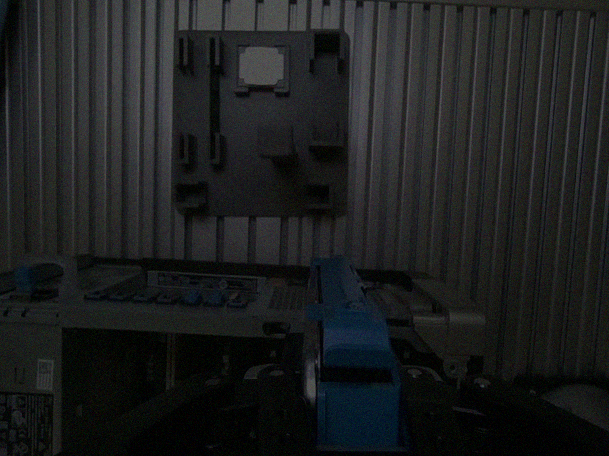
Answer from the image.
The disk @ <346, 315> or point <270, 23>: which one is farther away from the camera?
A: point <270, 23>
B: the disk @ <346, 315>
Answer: A
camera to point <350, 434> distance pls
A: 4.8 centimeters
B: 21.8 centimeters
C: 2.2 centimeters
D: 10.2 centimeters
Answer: D
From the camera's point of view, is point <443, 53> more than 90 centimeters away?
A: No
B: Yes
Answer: A
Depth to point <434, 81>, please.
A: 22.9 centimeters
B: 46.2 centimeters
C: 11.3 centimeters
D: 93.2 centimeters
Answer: B
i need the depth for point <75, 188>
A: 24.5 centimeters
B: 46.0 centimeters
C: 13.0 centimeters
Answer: B
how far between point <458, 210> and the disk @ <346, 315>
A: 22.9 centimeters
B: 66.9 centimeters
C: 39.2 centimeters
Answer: C
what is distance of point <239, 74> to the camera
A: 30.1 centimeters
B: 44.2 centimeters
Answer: B
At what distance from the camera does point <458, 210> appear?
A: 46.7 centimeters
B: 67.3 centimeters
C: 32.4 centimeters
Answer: A
